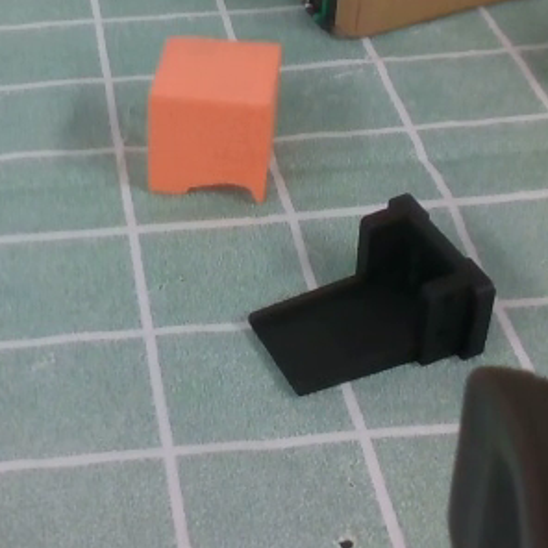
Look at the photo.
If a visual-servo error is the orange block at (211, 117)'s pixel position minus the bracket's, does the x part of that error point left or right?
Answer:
left
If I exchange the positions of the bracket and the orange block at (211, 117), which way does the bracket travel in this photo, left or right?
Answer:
left
